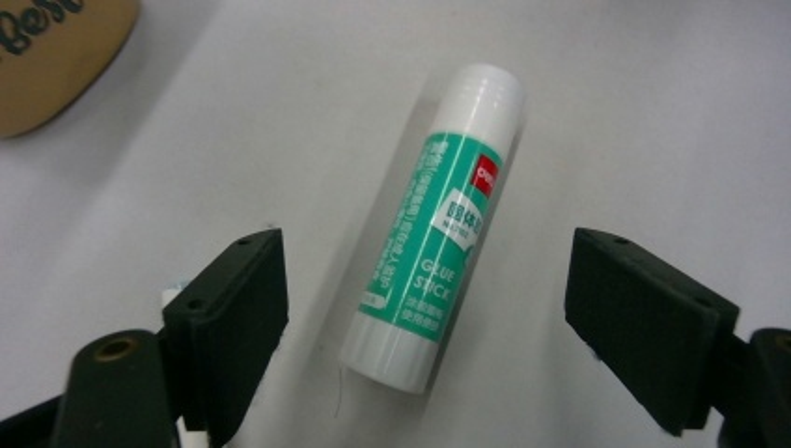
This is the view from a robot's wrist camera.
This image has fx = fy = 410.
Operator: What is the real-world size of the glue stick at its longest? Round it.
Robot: 10 centimeters
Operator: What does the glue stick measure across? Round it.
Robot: 2 centimeters
